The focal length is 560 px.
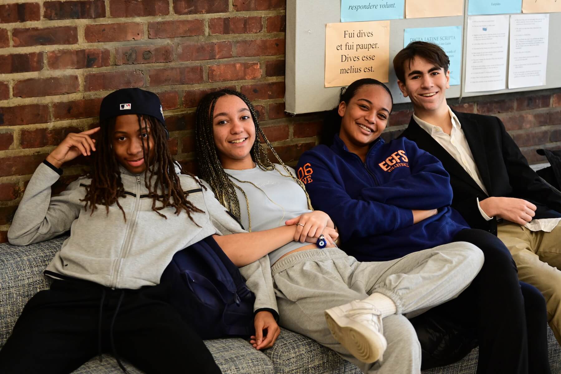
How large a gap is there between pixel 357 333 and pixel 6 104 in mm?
1382

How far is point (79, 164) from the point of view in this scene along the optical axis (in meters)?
2.07

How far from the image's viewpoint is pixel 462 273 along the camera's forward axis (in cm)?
178

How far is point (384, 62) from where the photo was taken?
2.60 meters

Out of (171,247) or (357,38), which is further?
(357,38)

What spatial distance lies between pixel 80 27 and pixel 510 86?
7.14ft

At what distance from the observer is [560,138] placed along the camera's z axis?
3.26 meters

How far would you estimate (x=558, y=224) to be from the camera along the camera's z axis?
239 centimetres

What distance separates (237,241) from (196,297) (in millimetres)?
272

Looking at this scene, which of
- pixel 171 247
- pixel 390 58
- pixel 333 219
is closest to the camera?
pixel 171 247

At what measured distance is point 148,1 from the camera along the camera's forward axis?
2.07m

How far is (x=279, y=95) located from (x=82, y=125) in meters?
0.84

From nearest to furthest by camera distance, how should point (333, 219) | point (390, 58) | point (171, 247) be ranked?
point (171, 247) → point (333, 219) → point (390, 58)

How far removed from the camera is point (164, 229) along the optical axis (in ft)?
6.00

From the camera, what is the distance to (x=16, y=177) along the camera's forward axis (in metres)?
1.97

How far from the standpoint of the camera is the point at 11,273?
5.63ft

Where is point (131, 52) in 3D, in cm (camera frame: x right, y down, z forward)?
(-55, -50, 207)

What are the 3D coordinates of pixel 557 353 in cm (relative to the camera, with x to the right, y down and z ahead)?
(107, 64, 216)

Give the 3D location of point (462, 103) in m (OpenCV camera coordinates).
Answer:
(0.94, -0.44, 2.91)

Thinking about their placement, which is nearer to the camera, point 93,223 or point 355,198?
point 93,223

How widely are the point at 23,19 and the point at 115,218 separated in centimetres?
74

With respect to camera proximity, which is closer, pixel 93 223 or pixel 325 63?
pixel 93 223

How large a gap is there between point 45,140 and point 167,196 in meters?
0.50
